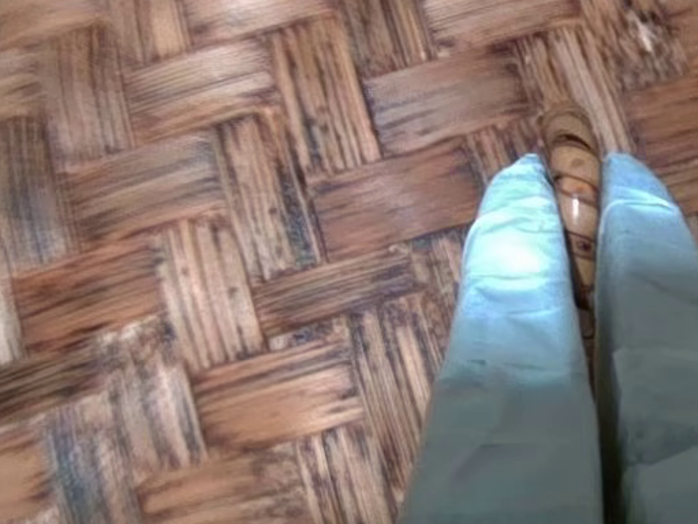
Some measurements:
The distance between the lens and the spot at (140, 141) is 7 inches.
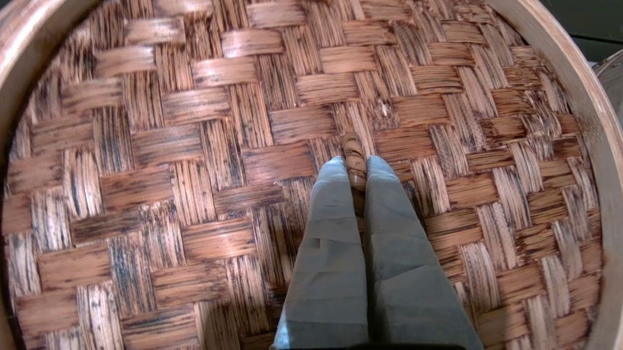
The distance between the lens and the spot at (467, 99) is 6 inches.
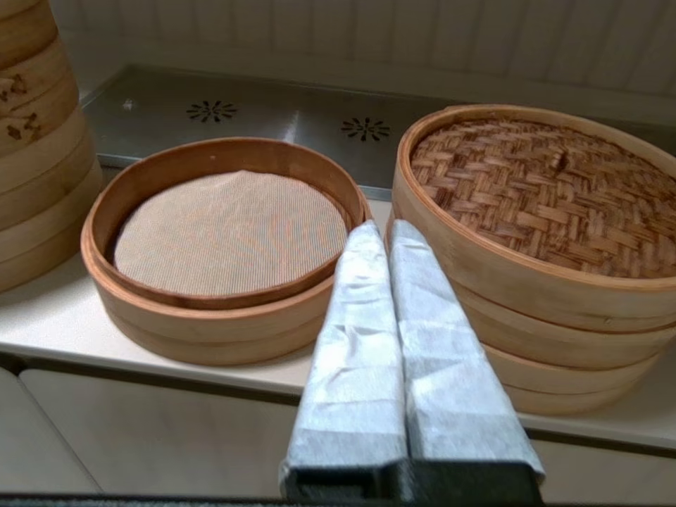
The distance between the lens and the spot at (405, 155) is 15 inches.
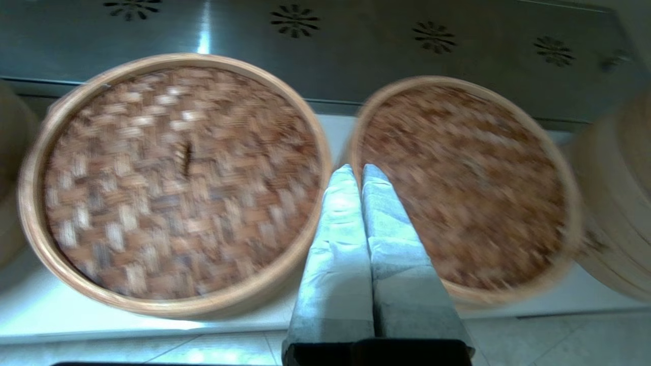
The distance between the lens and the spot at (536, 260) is 13 inches.
